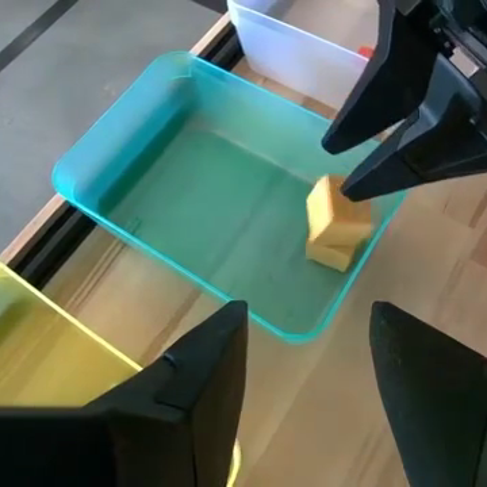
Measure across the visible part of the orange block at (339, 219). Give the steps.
Actual size ≈ 4.2 cm
Edges: (339, 176), (339, 246)
Size in the image = 246 - 176 = 70 px
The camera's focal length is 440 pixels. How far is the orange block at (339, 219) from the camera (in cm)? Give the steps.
Distance from the camera = focal length × actual size / size in the image = 440 × 4.2 / 70 = 26.4 cm
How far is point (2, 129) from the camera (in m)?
1.426
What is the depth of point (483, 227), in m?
0.304
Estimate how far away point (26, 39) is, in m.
1.591
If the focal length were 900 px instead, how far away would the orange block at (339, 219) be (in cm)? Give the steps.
Distance from the camera = focal length × actual size / size in the image = 900 × 4.2 / 70 = 54.0 cm
